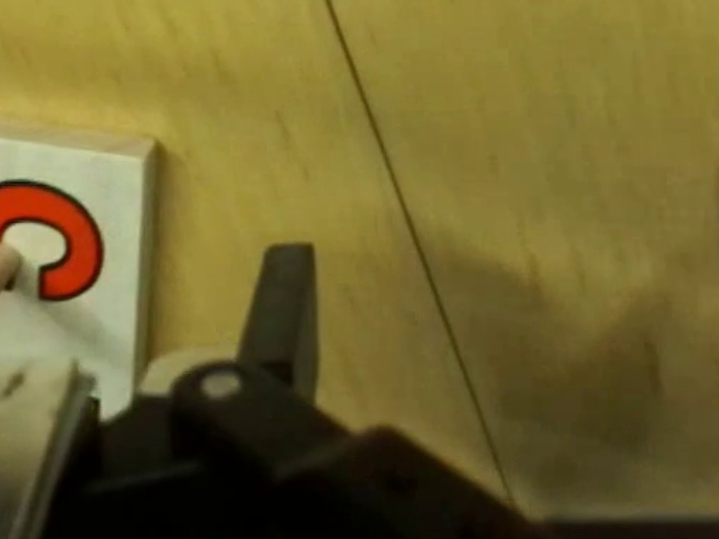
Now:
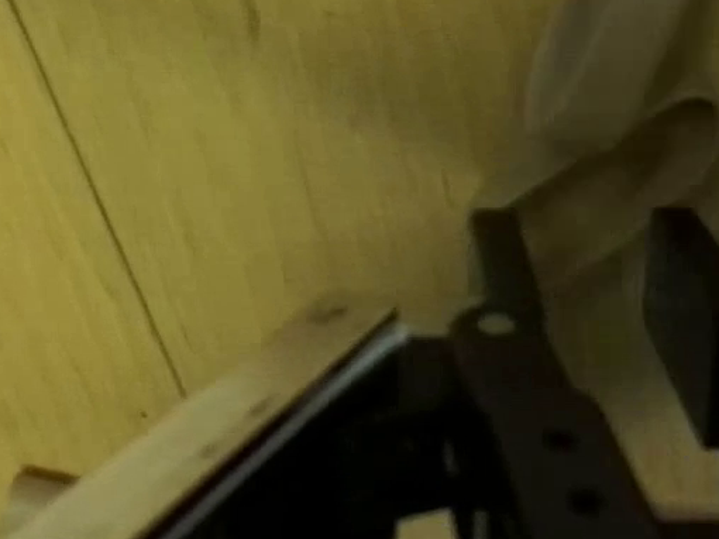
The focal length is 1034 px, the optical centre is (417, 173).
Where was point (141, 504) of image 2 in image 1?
on the gripper
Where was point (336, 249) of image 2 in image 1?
out of view
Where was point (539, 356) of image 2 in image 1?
on the gripper
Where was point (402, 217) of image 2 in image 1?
out of view
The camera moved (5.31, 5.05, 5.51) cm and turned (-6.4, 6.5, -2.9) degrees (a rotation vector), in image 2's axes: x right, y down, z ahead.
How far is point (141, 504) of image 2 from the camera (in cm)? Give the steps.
Match in image 1: it moves with the camera, so can't triangulate
Depth by eye ≈ 9.3 cm
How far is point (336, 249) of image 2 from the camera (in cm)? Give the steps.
Match in image 1: out of view, so can't triangulate
Depth by eye ≈ 20.3 cm
